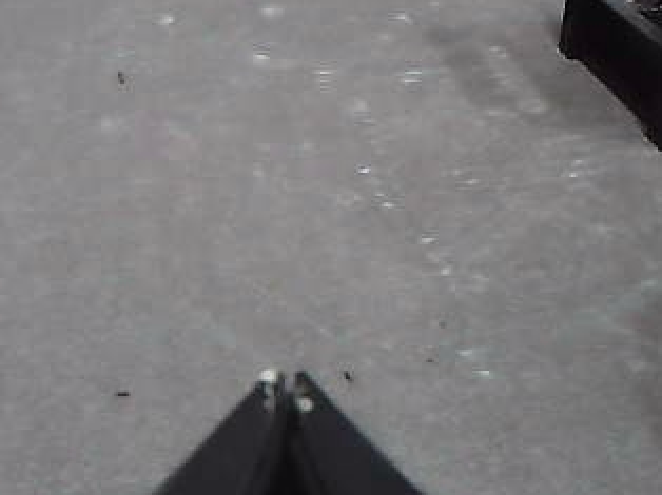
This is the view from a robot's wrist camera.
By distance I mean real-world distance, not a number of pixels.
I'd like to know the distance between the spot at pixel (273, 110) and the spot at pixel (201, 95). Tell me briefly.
Somewhere around 4.1 centimeters.
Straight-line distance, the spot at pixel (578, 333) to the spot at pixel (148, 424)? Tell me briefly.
Close to 15.0 centimeters.
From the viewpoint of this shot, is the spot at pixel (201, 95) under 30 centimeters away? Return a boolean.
False
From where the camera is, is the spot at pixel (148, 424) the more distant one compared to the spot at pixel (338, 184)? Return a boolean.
False
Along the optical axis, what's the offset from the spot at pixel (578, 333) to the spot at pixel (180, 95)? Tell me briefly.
My estimate is 15.0 centimeters.
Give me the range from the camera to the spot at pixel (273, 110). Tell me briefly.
47.4 centimeters.
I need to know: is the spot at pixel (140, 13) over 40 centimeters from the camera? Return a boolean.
True
